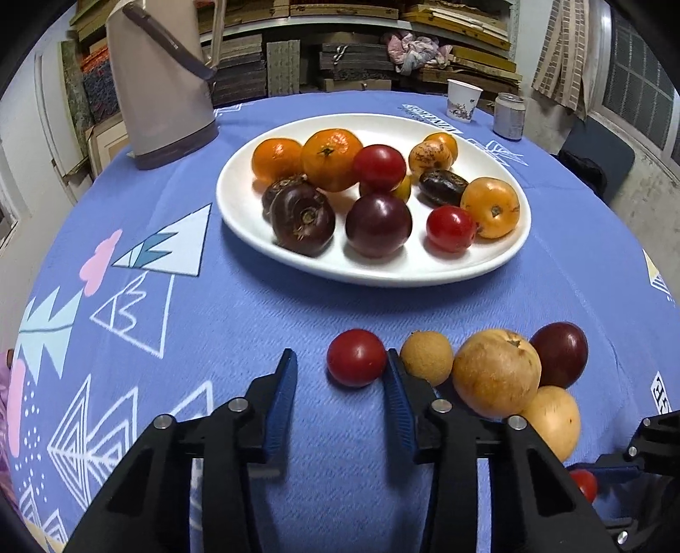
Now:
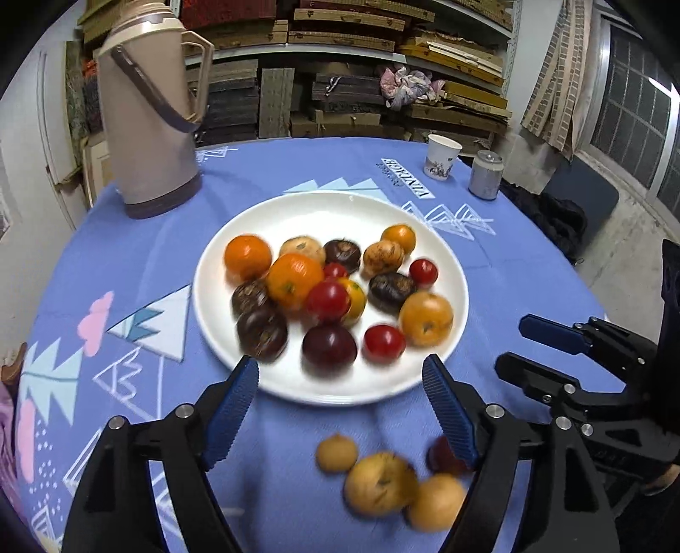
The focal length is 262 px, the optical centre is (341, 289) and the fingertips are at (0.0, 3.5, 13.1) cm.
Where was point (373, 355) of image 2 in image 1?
[438, 239]
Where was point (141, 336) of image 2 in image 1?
[150, 260]
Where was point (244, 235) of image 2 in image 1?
[273, 138]
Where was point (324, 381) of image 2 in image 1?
[382, 268]
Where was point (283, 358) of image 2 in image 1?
[329, 253]
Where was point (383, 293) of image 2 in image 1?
[438, 186]
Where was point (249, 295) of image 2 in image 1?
[286, 185]
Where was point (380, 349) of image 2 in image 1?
[446, 231]
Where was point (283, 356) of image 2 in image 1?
[329, 251]
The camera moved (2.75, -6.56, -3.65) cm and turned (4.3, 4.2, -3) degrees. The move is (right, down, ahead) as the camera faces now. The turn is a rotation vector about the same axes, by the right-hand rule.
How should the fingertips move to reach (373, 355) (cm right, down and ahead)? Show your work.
In image 1: (438, 239)
Lens distortion: small
With the camera's turn undone = (438, 239) rotated by (-4.3, -4.2, 3) degrees = (418, 265)
Disparity in y = 265 - 355 = -90 px
Pixels from centre = 265 - 289 = -24 px
Depth = (focal length · move down - pixels from centre · move ahead) / disparity = (262 · (-6.56) - (-24) · (-3.65)) / (-90) = (-1718.72 - 87.6) / (-90) = -1806.32 / (-90) = 20.1 cm
Right of the camera = (x - centre x) · depth / focal length = (373 - 341) · 20.1 / 262 = 2.5 cm
Down from the camera = (y - centre y) · depth / focal length = (355 - 289) · 20.1 / 262 = 5.1 cm
From the fingertips = (right, down, depth) - fingertips = (2.5, 5.1, 20.1) - (0.0, 3.5, 13.1) = (2.5, 1.6, 7.0) cm
If I closed now, would that point be between the fingertips? no
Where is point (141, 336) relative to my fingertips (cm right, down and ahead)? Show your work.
In image 1: (150, 260)
Lens distortion: too large to triangulate
Depth by eye ≈ 20.0 cm
Right of the camera ≈ -19.7 cm
Down from the camera ≈ 4.6 cm
From the fingertips = (right, down, depth) - fingertips = (-19.7, 4.6, 20.0) - (0.0, 3.5, 13.1) = (-19.7, 1.1, 6.9) cm
If I closed now, would that point be between the fingertips? no
